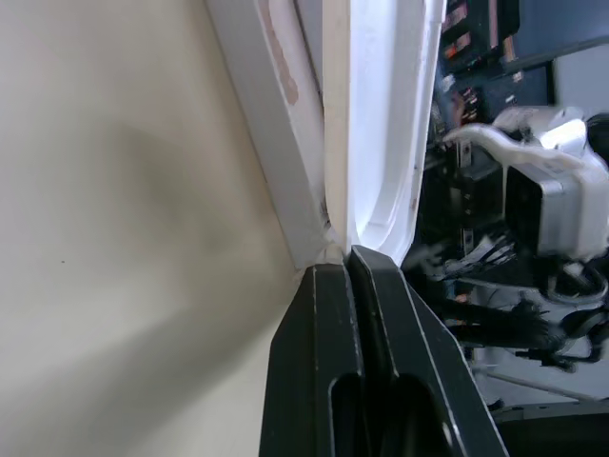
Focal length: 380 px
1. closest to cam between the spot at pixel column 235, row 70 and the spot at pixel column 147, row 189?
spot at pixel column 147, row 189
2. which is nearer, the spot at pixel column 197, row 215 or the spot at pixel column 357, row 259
spot at pixel column 357, row 259
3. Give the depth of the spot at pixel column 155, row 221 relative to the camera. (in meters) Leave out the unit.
0.108
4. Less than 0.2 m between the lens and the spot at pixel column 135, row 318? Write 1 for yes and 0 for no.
1
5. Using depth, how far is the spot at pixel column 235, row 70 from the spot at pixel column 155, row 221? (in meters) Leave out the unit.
0.069
